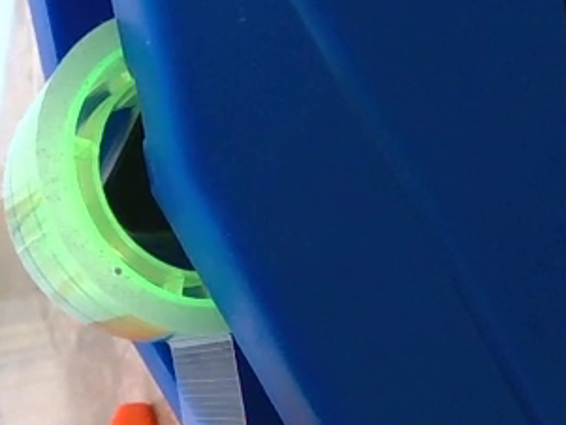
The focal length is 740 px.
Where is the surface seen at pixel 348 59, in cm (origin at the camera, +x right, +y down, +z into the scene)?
(0.8, -1.8, 8.9)

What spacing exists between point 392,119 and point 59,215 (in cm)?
4.1

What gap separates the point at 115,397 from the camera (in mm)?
362

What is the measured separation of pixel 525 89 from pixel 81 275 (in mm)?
62

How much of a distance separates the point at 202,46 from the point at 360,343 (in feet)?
0.12

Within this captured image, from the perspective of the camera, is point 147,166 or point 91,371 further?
point 91,371

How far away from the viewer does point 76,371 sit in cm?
42.9

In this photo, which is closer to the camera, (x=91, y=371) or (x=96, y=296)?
(x=96, y=296)

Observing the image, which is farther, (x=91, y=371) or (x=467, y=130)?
(x=91, y=371)

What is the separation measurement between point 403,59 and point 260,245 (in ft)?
0.10

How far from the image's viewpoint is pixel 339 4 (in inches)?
3.56

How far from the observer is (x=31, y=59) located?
0.42 metres

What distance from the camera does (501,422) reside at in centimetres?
8.8

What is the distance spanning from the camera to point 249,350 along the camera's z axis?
0.09 meters

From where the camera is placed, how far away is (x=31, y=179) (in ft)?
0.29

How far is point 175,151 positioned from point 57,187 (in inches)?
0.66

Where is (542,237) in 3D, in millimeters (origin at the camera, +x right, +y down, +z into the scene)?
(33, 3, 96)

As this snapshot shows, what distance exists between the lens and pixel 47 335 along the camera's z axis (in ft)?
1.59

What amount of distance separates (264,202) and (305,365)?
1.9cm

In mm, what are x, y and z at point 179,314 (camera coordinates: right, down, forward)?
(-13, 13, 91)

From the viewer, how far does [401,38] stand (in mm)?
93
